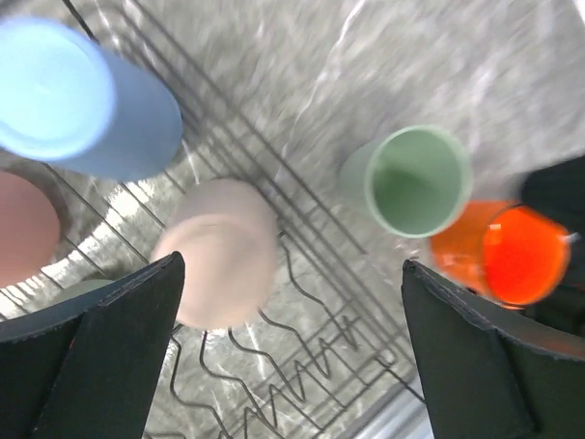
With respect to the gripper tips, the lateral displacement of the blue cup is 9.4 cm left.
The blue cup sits 16.7 cm from the camera.
